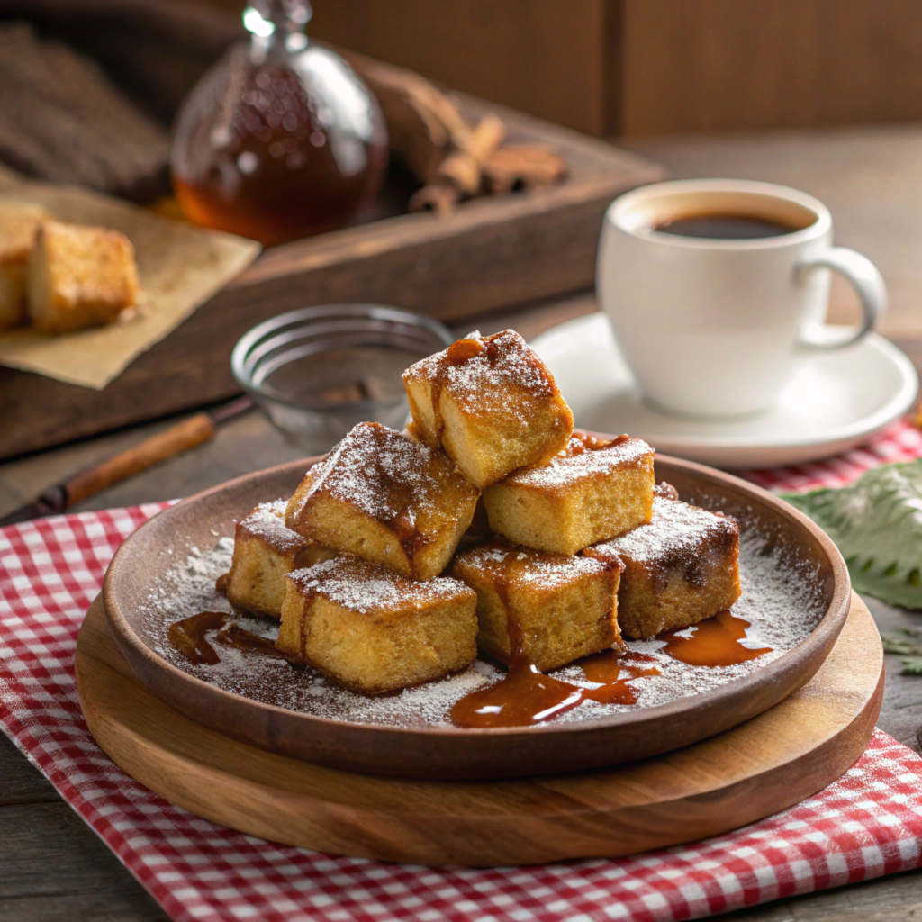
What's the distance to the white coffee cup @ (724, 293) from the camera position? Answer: 83.5 cm
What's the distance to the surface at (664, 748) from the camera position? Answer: 54.5 cm
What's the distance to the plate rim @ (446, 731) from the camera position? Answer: 52.9 cm
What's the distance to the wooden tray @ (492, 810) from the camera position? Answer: 53.2 cm
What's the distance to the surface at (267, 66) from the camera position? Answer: 99.1 cm
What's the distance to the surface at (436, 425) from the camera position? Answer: 60.3 cm
